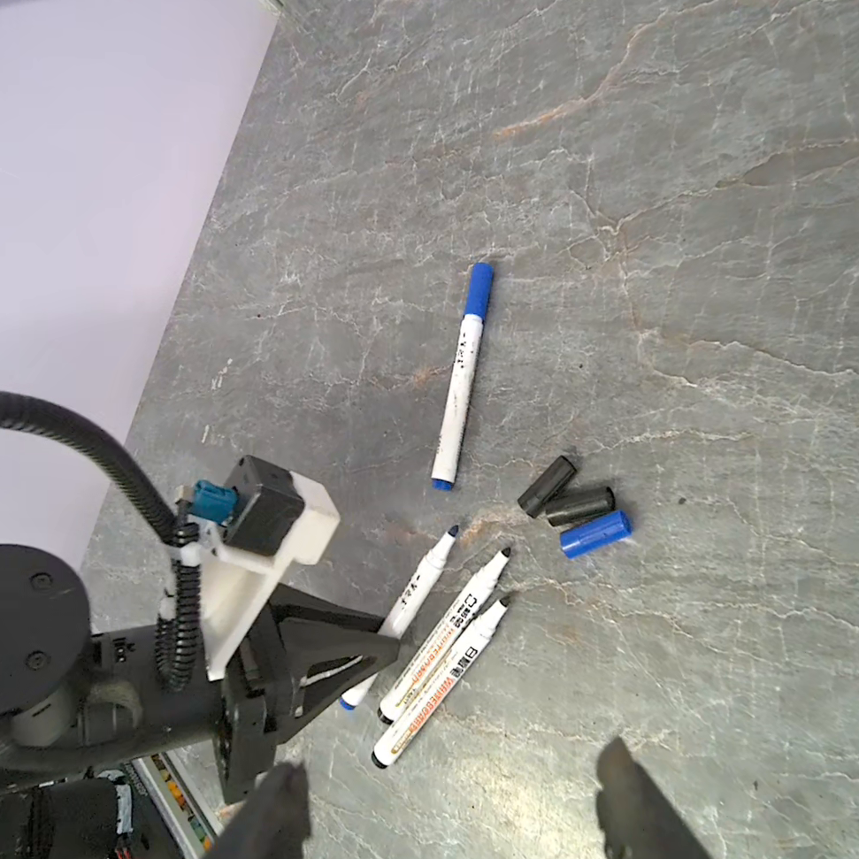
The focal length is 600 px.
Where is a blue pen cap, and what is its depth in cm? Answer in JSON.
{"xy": [606, 529], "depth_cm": 29.3}
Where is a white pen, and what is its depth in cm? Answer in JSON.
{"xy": [482, 628], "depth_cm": 32.4}
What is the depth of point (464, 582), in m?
0.351
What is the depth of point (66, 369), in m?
0.647
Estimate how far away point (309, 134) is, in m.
0.575
